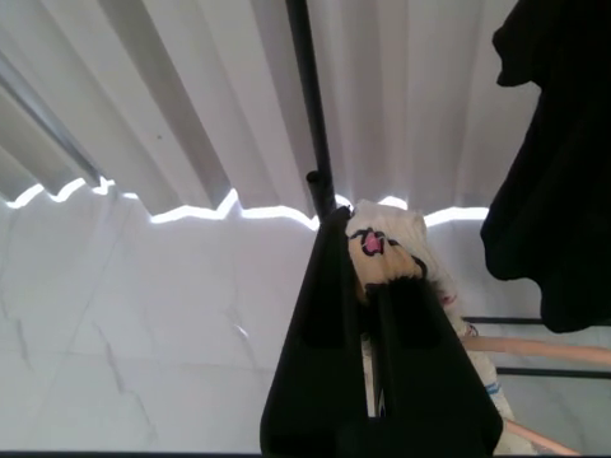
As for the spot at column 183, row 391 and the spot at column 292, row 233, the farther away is the spot at column 292, row 233.
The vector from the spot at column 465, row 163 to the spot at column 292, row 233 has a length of 0.59 m.
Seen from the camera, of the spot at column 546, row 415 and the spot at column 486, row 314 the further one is the spot at column 486, row 314.
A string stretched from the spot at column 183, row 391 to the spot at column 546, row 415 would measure 0.98 m.
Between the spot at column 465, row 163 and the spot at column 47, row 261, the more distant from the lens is the spot at column 47, row 261.
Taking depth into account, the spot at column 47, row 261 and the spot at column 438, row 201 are 1.38 m apart.
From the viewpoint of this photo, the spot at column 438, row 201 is 1.35 m away.
